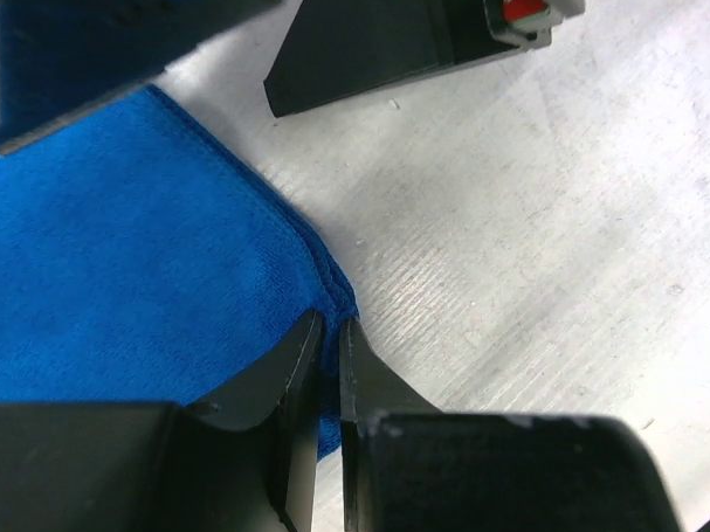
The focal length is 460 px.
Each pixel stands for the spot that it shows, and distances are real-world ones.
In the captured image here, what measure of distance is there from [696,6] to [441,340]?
15.1 cm

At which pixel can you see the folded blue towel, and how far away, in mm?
(128, 255), 160 mm

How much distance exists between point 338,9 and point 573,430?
0.139 m

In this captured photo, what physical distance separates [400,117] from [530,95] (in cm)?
4.8

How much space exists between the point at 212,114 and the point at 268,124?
0.78 inches

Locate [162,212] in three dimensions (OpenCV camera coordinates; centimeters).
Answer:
(-6.7, -1.9, 15.9)

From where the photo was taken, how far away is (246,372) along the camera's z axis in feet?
0.306

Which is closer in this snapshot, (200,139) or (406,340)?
(200,139)

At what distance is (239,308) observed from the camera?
166 mm

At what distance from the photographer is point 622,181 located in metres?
0.175

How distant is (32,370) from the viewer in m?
0.164

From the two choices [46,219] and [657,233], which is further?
[657,233]

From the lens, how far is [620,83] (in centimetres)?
16.9

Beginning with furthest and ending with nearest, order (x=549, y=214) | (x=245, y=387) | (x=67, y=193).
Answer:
(x=549, y=214) > (x=67, y=193) > (x=245, y=387)

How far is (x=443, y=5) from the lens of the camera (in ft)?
0.407

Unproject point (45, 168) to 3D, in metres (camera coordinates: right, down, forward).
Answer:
(-0.105, -0.033, 0.152)

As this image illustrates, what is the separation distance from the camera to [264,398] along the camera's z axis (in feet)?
0.261

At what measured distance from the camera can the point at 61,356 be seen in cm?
16.4
